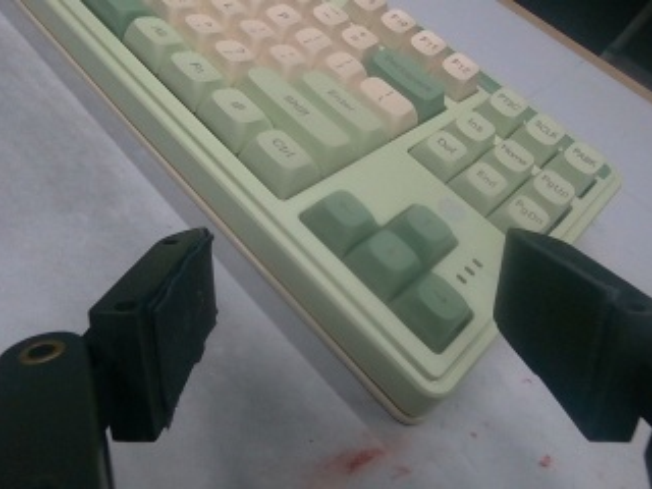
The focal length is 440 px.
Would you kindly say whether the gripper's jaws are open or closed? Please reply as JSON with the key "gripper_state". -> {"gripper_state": "open"}
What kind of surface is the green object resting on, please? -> A pale, whitish flat surface with reddish marks
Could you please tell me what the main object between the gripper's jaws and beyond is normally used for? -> Typing on a computer
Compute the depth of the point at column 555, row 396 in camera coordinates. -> Its depth is about 3.2 inches.
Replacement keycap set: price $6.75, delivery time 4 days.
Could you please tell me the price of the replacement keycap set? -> $6.75
